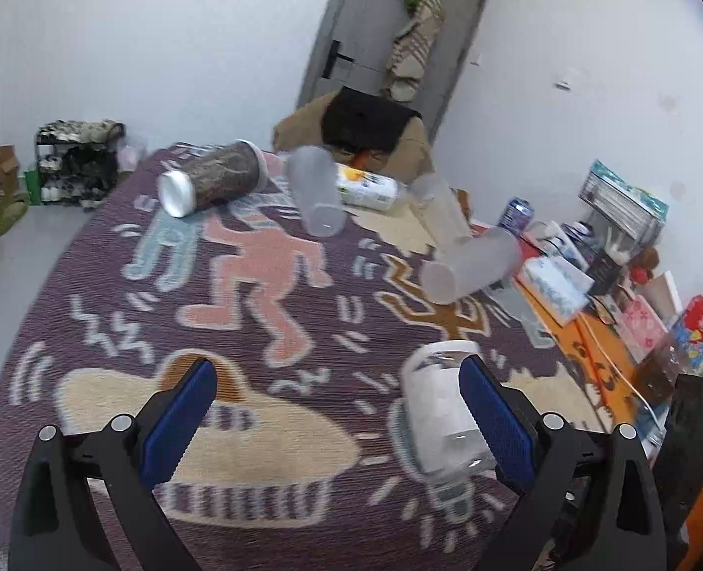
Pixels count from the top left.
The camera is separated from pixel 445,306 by 15.2 inches.
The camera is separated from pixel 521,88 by 41.7 inches.
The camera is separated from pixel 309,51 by 50.7 inches.
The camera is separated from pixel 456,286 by 13.9 inches.
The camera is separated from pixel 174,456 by 2.8 inches.
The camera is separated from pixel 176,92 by 48.7 inches.
